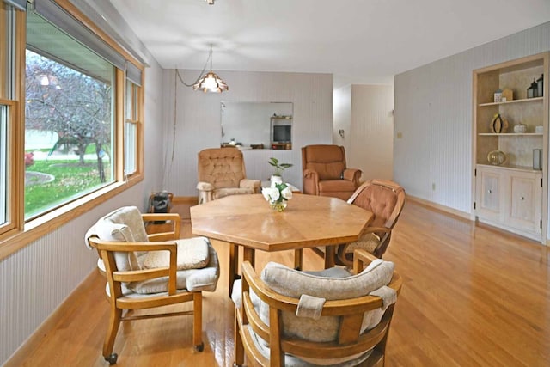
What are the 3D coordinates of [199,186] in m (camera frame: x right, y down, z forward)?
(-1.03, 0.04, 5.29)

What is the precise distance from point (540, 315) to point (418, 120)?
15.2 feet

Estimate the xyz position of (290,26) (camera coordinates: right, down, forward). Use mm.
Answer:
(174, -1720, 4207)

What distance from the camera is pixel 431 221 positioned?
17.5 ft

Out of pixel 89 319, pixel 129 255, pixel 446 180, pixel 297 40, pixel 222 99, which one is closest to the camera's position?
pixel 129 255

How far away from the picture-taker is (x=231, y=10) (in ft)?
12.2

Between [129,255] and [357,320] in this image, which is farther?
[129,255]

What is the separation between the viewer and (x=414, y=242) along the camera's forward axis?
4238mm

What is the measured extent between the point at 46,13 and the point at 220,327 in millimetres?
2062

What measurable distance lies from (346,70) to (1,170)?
237 inches

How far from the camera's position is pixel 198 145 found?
7.09m

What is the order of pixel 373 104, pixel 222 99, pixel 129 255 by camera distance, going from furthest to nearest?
pixel 373 104
pixel 222 99
pixel 129 255

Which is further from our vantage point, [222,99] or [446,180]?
[222,99]

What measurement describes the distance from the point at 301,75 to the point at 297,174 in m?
1.86

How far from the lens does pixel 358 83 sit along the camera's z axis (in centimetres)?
870

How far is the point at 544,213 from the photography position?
420 centimetres

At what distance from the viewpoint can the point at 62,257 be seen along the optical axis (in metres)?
2.48

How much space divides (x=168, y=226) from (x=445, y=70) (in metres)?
4.70

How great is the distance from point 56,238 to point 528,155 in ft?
17.2

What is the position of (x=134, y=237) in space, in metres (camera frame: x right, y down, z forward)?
(-0.81, 0.31, 2.22)

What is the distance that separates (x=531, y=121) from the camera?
4828mm

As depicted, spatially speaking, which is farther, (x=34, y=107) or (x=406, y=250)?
(x=406, y=250)

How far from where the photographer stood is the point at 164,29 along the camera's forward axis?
4371 millimetres
